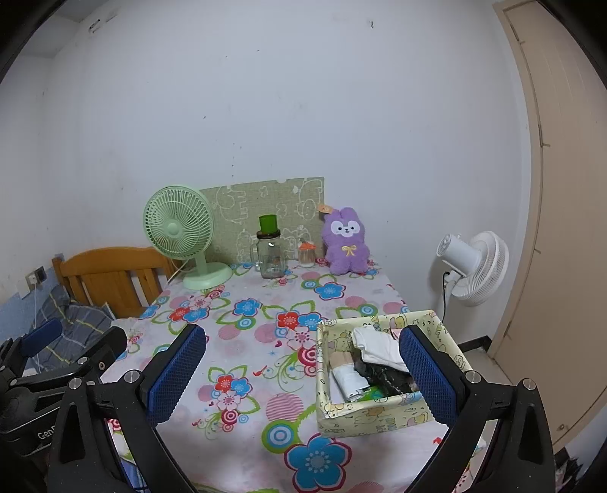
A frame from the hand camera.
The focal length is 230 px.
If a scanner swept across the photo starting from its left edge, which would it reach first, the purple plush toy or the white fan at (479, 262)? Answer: the purple plush toy
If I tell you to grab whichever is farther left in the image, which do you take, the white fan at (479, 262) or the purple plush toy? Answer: the purple plush toy
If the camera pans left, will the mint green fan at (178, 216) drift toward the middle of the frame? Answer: yes
